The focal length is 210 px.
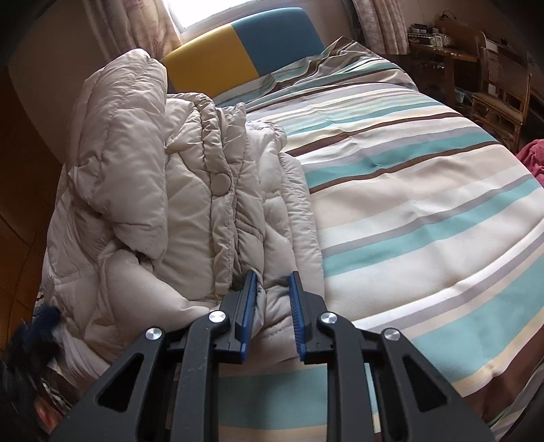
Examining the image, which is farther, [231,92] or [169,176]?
[231,92]

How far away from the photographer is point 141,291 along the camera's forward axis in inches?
3.22

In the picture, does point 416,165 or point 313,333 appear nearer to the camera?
point 313,333

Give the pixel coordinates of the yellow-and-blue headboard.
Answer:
[238, 44]

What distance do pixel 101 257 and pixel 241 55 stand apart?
1.033 m

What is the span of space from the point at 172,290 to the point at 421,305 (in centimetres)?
15.2

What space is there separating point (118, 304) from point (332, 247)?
0.156 metres

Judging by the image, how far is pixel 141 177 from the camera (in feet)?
0.289

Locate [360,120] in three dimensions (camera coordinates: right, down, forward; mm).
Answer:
(138, -168, 276)

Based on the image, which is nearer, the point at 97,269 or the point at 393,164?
the point at 97,269

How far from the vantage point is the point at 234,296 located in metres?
0.100

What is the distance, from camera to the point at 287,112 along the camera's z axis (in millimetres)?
363

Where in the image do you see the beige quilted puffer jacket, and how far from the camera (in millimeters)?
(177, 190), 110 millimeters

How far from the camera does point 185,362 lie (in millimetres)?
56

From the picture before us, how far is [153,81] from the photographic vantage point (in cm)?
10.1

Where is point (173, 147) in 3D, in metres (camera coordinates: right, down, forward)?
(-0.061, -0.050, 0.114)

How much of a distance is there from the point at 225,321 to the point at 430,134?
0.316 metres

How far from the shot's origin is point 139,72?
3.72 inches

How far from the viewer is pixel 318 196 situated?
0.213m
